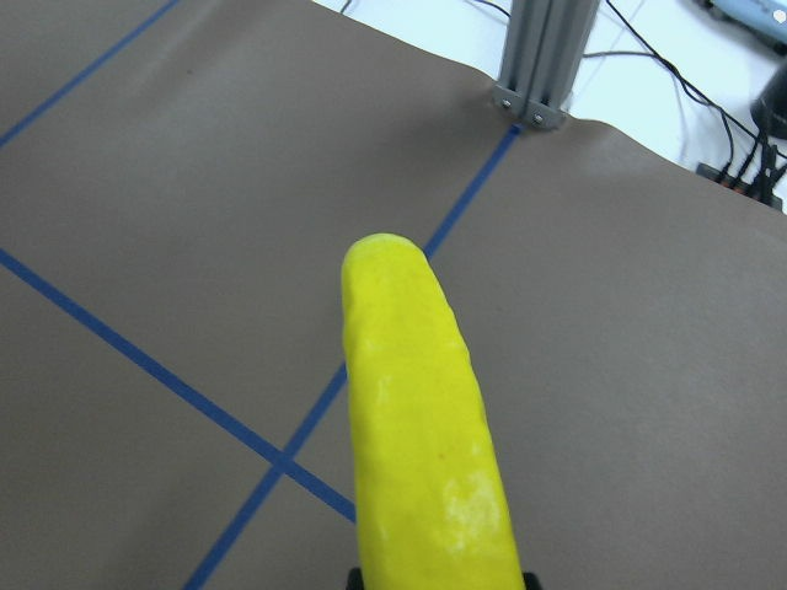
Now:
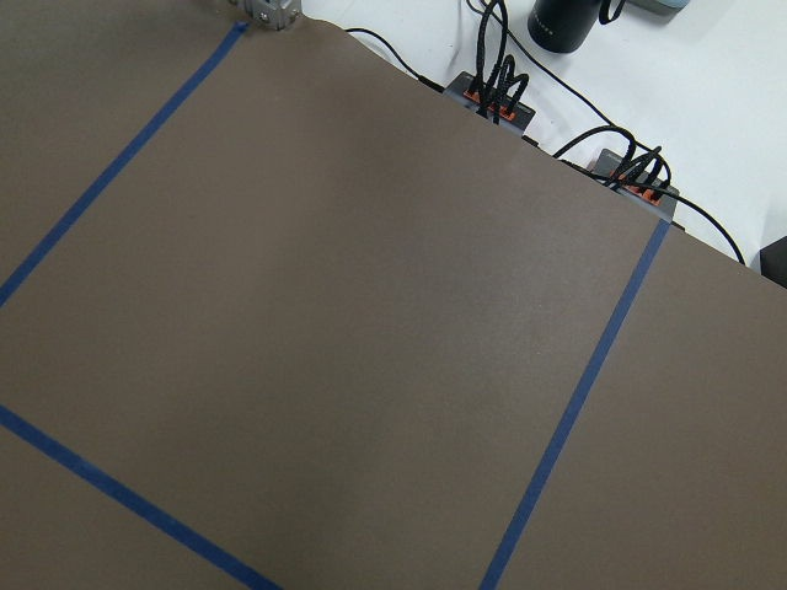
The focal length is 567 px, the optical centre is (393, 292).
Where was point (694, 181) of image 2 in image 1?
out of view
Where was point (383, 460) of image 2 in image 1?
out of view
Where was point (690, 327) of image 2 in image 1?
out of view
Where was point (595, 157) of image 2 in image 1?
out of view
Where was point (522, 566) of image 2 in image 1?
out of view
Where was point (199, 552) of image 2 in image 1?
out of view
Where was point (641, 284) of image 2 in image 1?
out of view
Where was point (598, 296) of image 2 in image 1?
out of view
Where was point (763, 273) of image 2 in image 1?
out of view
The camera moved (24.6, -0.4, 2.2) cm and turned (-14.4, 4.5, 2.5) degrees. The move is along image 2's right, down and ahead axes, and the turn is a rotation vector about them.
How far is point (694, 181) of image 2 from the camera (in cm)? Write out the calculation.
Match in image 1: out of view, so can't triangulate
Estimated depth ≈ 62.7 cm
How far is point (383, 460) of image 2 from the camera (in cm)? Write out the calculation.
Match in image 1: out of view, so can't triangulate
Estimated depth ≈ 39.7 cm
